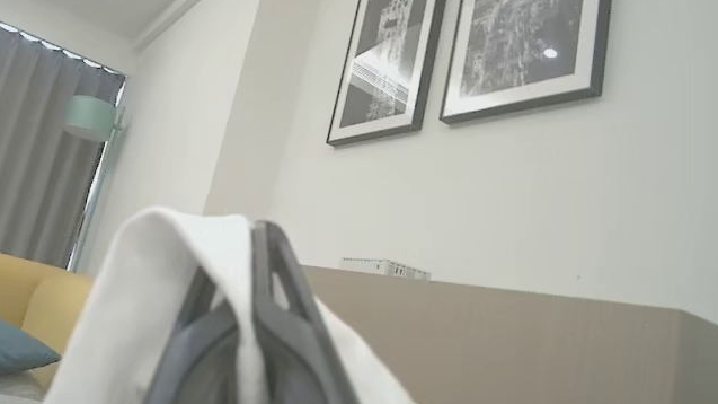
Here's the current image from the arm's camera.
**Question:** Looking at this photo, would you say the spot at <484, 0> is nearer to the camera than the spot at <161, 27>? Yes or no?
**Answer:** yes

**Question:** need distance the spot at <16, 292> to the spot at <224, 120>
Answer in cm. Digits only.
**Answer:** 138

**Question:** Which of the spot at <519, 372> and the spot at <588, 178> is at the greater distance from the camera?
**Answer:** spot at <588, 178>

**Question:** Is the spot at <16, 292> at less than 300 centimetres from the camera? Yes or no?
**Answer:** yes

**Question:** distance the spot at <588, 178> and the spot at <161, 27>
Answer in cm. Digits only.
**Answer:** 282

